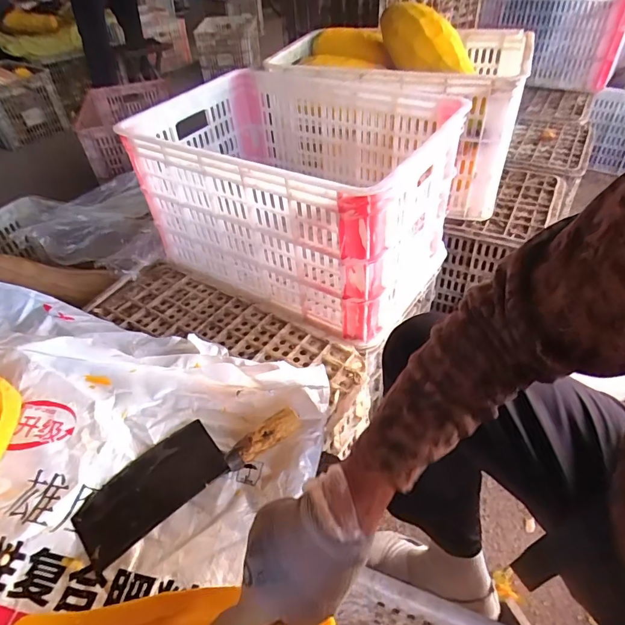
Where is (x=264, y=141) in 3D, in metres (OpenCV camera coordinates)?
(-0.110, -0.393, 1.005)

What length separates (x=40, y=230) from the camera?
95.9cm

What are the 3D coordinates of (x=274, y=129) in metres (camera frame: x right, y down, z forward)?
(-0.084, -0.408, 0.978)

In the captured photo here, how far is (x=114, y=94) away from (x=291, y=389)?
1674 mm

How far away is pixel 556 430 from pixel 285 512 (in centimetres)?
30.9

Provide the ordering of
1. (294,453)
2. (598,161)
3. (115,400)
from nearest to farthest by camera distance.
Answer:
(294,453), (115,400), (598,161)

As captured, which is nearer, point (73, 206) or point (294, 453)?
point (294, 453)

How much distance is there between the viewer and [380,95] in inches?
32.42

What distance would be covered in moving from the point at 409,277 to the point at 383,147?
0.28 m

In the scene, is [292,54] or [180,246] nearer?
[180,246]

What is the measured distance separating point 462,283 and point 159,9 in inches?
78.29

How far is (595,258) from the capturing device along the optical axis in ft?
0.88

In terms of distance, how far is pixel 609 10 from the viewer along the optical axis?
1368 millimetres

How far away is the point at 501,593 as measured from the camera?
2.270 feet

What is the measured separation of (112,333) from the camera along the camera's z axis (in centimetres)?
71.7

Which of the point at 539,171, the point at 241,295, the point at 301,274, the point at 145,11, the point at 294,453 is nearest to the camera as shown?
the point at 294,453

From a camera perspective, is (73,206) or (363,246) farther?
(73,206)

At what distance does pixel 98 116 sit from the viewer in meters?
1.72

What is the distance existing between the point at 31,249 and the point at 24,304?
507 millimetres

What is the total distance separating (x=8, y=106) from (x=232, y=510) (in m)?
2.18

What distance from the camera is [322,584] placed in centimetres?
30.3

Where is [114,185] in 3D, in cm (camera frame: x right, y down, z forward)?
(-48.0, -30.8, 106.5)

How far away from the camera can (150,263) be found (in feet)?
2.98
